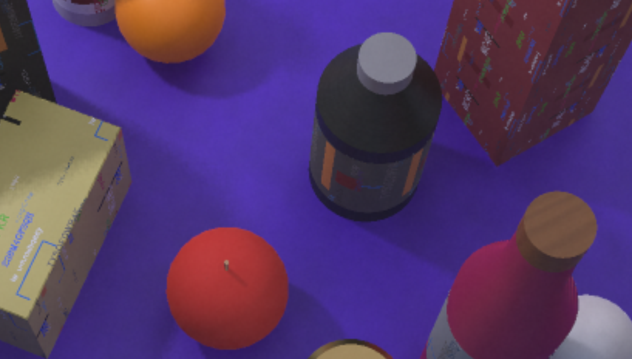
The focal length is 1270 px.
Query: how far away is the box at column 555, row 0 from the bottle at column 507, row 313
(Unit: centimeters) Leave out the unit.
Result: 16.1
Query: how far away is the point at column 260, row 166 from the point at column 183, row 287
(Unit: centimeters) Leave out the unit.
Result: 12.3
Query: how far away is the point at column 204, row 300 from the point at column 591, row 270
(Unit: centimeters) Leave out the unit.
Result: 24.1
Query: how far away is the point at column 470, row 53 from the point at column 221, row 330
(Unit: centimeters) Leave out the unit.
Result: 21.9
Query: How far does the camera sit from the bottle at column 507, row 313, in centimeters? Leave out the unit.
Result: 59.1
Query: Depth comparison between the box at column 555, row 0 and the point at column 591, row 270: which is farther?
Result: point at column 591, row 270
Query: what depth is the point at column 221, row 330 at
(Unit: centimeters) Leave out the unit.
Result: 70.1
Query: distance camera the point at column 260, row 166
(Unit: centimeters) Leave out the unit.
Result: 79.8
